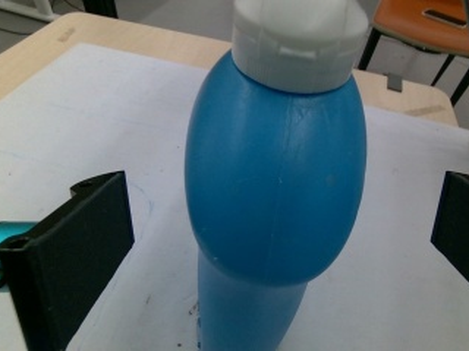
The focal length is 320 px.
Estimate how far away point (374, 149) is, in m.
0.333
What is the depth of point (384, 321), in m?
0.216
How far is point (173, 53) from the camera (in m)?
0.458
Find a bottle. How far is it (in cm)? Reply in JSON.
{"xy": [276, 160], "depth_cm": 7.5}
